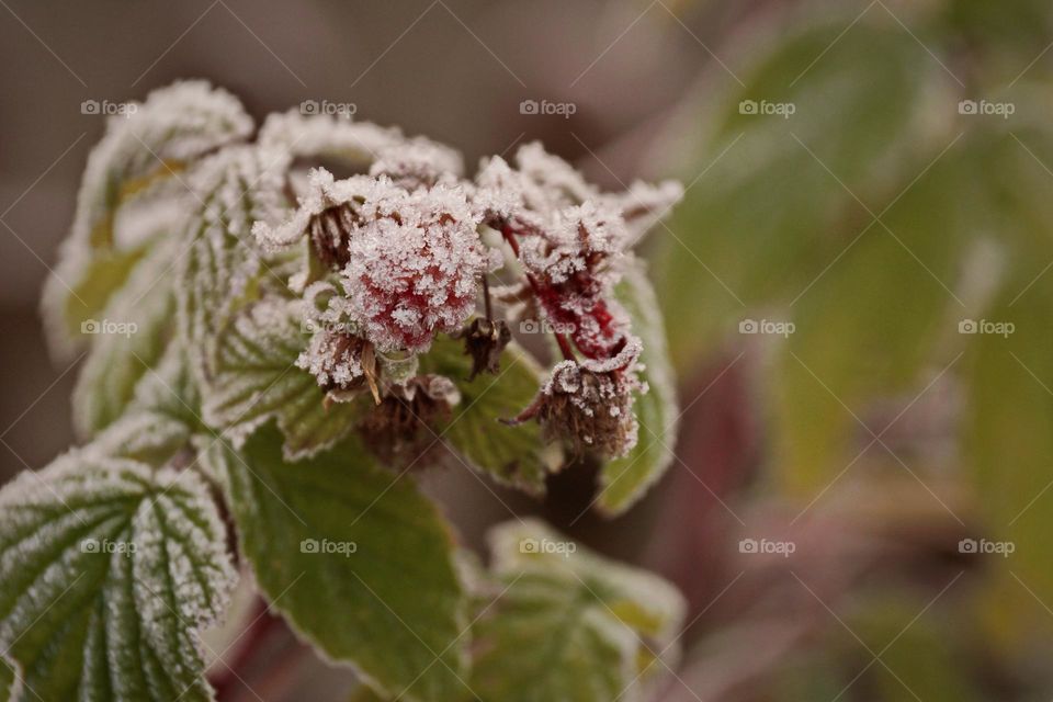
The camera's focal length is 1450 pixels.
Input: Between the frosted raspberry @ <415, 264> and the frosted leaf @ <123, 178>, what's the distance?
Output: 0.062 metres
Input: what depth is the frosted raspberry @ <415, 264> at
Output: 0.141 metres
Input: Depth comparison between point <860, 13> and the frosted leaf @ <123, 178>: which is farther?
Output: point <860, 13>
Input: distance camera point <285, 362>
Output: 0.162 metres
